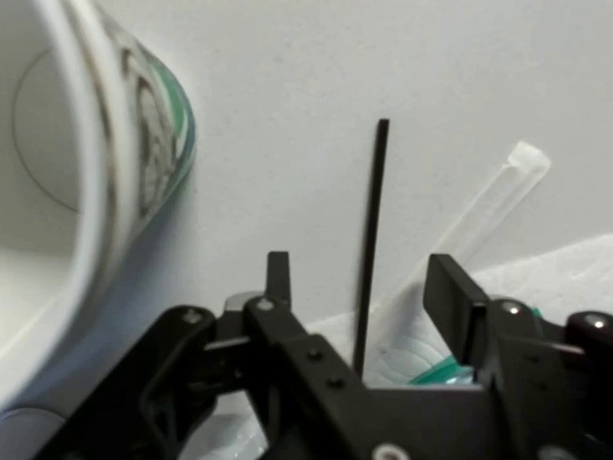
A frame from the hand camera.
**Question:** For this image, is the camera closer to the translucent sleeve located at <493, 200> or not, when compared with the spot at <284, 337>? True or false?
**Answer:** false

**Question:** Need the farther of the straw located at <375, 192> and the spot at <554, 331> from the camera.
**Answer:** I think the straw located at <375, 192>.

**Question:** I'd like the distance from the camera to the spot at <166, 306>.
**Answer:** About 19.1 cm from the camera.

